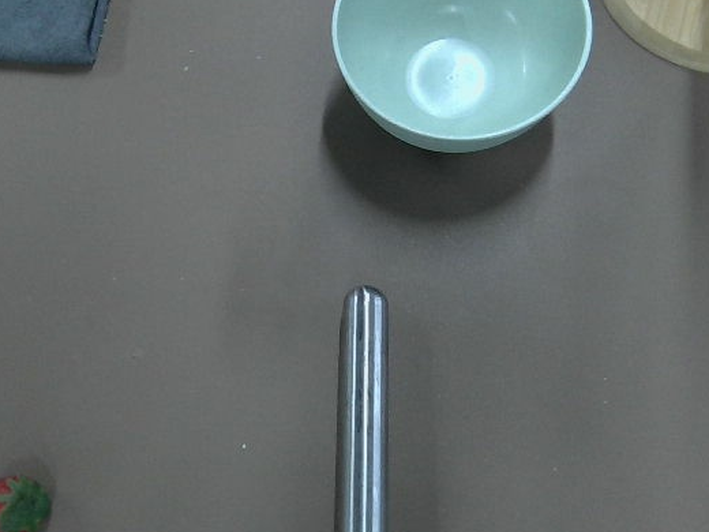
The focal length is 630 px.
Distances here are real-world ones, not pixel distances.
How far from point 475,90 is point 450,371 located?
6.49 inches

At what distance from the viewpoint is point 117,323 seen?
35.7cm

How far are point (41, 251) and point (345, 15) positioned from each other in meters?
0.22

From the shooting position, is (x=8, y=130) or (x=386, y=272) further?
(x=8, y=130)

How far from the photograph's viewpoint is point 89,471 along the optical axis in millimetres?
337

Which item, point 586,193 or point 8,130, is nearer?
point 586,193

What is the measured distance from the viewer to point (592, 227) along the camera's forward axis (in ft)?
1.17

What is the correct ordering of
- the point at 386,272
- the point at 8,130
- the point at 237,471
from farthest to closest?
the point at 8,130 → the point at 386,272 → the point at 237,471

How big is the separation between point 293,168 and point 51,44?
0.574 ft

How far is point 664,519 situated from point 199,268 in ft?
0.91

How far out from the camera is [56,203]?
1.242ft

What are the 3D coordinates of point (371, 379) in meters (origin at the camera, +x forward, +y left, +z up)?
(0.324, -0.009, -0.058)

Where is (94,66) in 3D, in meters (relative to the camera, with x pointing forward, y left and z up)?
(0.401, 0.166, 0.128)

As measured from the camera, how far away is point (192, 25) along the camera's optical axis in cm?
40.5

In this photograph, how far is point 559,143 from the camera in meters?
0.37

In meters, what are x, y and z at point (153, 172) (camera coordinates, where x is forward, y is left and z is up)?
(0.380, 0.122, 0.057)

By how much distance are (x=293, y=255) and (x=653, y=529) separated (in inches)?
9.19

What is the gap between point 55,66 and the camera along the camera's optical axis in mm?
403

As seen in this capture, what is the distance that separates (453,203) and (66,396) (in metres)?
0.24

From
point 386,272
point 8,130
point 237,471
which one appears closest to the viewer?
point 237,471

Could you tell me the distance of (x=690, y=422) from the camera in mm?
326

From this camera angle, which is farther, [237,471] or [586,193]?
[586,193]

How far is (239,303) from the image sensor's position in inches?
14.02
